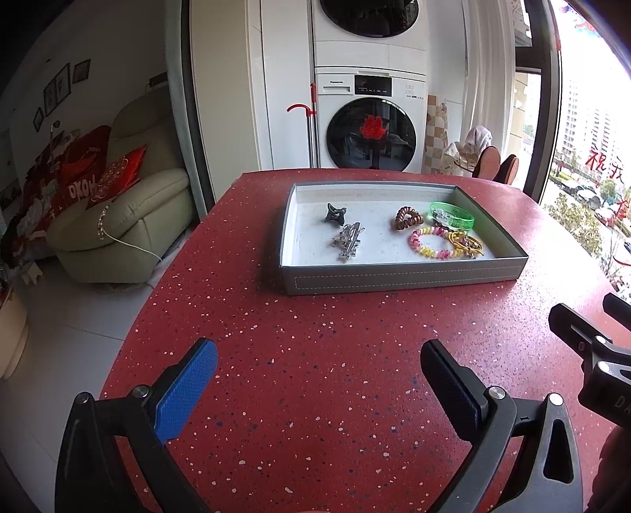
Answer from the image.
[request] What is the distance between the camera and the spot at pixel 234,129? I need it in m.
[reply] About 0.893 m.
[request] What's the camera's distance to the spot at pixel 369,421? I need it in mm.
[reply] About 143 mm.
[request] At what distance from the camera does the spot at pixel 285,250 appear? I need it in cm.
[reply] About 25.1 cm.
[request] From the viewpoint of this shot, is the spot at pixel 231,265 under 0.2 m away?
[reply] No.
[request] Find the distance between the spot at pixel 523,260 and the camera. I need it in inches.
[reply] About 8.4 in.
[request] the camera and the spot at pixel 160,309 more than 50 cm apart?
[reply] No.
